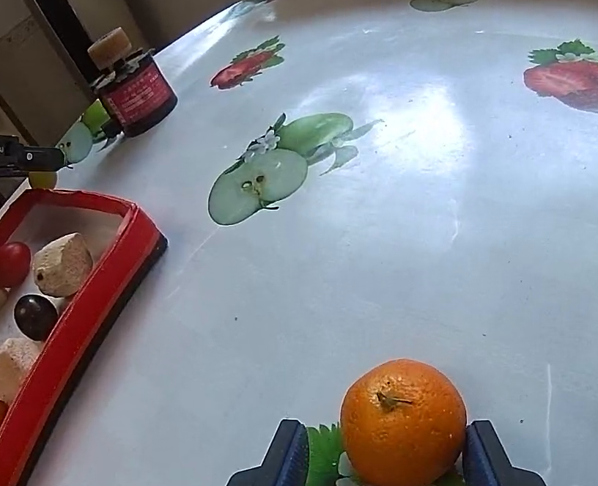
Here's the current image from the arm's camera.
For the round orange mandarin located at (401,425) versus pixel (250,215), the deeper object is pixel (250,215).
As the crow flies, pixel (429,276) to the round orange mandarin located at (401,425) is 0.072 m.
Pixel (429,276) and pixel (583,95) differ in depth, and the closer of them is pixel (429,276).
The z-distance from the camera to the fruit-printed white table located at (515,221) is 0.160 m.
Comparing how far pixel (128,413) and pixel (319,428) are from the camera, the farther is pixel (128,413).
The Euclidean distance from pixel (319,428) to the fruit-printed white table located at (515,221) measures 0.106 m.
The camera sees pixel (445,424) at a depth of 0.099 m.
